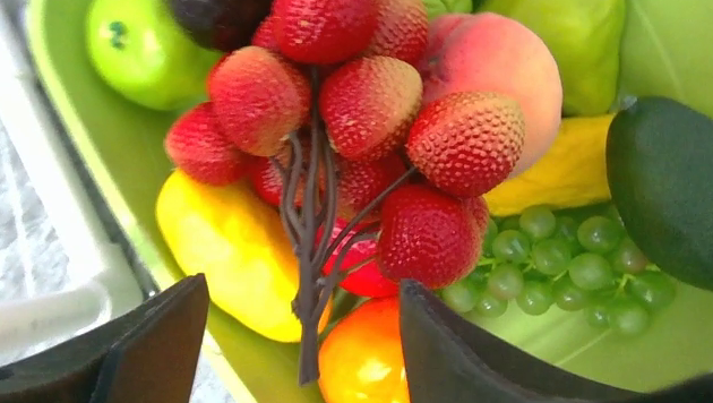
Operator: Pick the nearer of point (63, 378) and the avocado at (696, 194).
(A) point (63, 378)
(B) the avocado at (696, 194)
Robot: A
Operator: From the camera, how far is the yellow fruit at (226, 239)?
(A) 2 centimetres
(B) 5 centimetres
(C) 22 centimetres
(D) 10 centimetres
Robot: C
Operator: What's the distance from my viewpoint to point (441, 266)?
(A) 17 centimetres
(B) 8 centimetres
Robot: A
Operator: What's the spatial distance between point (599, 160) and the avocado at (696, 194)?
(A) 8 centimetres
(B) 15 centimetres
(C) 5 centimetres
(D) 26 centimetres
Robot: C
Operator: Where along the depth axis is point (599, 160), counting from the camera?
(A) 37 centimetres
(B) 25 centimetres
Robot: B
